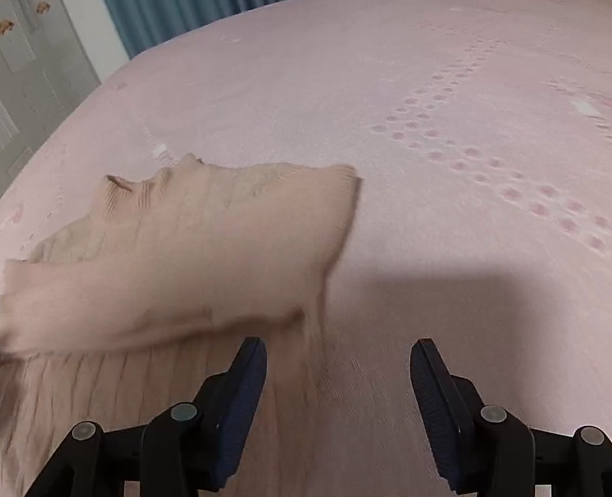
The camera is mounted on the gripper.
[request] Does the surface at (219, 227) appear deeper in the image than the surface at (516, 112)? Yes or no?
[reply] no
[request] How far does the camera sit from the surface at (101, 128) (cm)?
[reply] 62.7 cm
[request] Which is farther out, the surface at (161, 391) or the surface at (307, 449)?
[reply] the surface at (161, 391)
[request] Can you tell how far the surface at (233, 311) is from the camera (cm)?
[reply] 19.2 cm
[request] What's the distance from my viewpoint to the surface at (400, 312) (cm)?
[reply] 19.7 cm
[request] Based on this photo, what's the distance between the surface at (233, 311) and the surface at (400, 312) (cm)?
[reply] 9.6 cm
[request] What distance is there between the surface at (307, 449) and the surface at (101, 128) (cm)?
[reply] 73.7 cm
